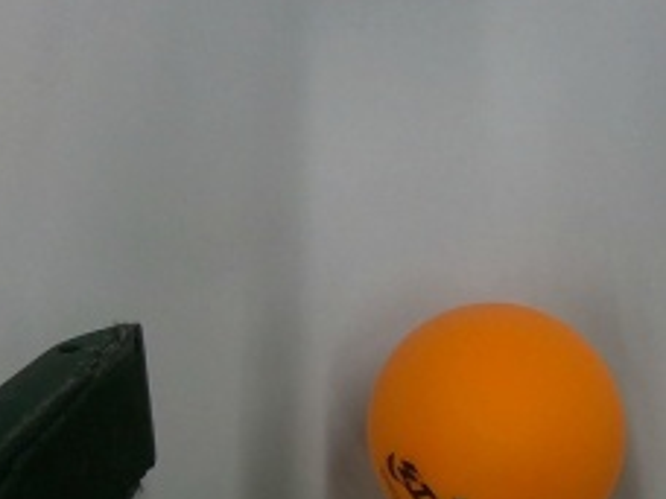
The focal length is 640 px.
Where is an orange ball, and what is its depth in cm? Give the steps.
Location: (495, 409)
Endpoints: (369, 431), (623, 431)
Size in pixels = 623 - 369 = 254 px
Actual size ≈ 3.8 cm
Depth = focal length × actual size / size in pixels = 640 × 3.8 / 254 = 9.6 cm
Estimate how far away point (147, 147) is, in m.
0.139
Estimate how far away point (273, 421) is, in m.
0.126
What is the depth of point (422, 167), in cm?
13.5
